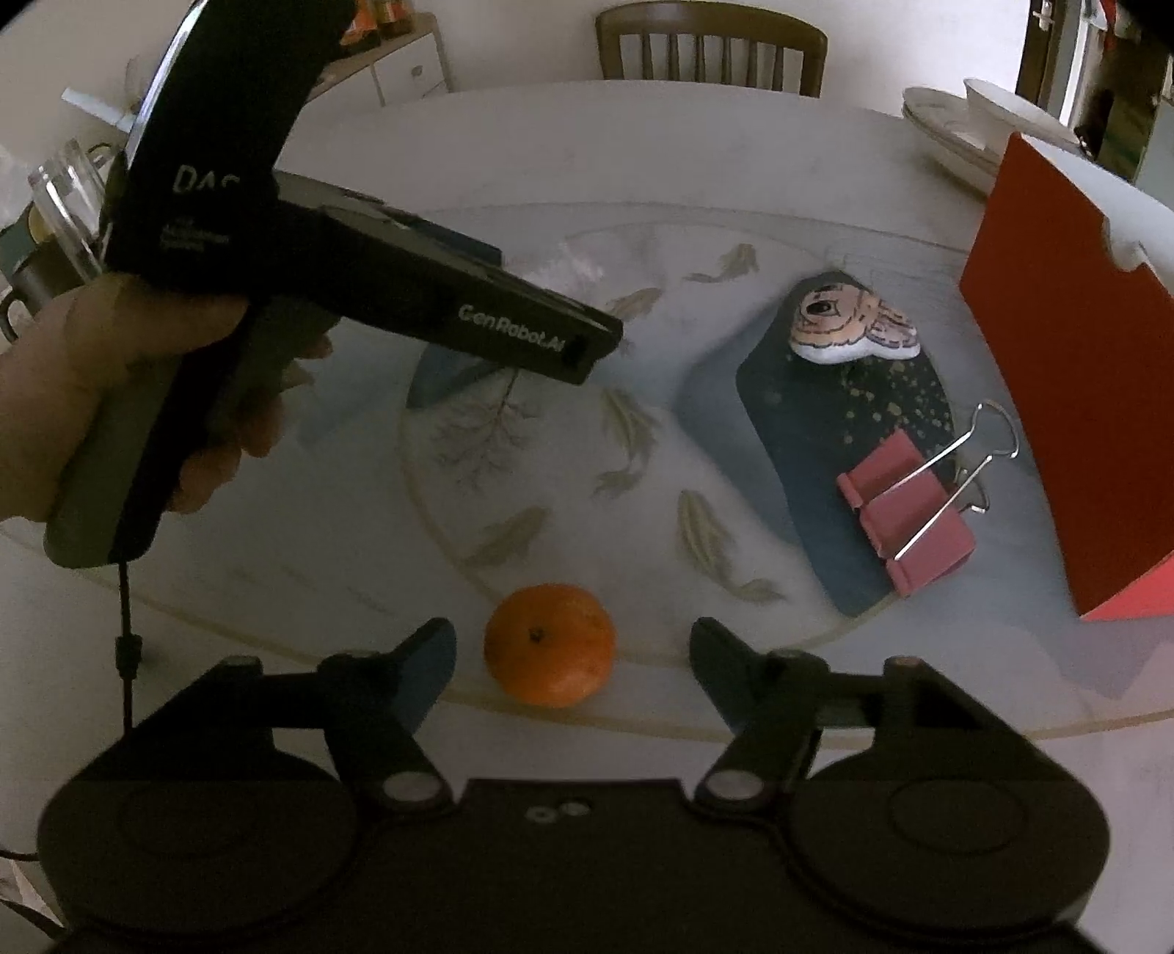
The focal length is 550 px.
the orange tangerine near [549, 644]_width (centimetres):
3.7
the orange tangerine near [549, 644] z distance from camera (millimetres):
143
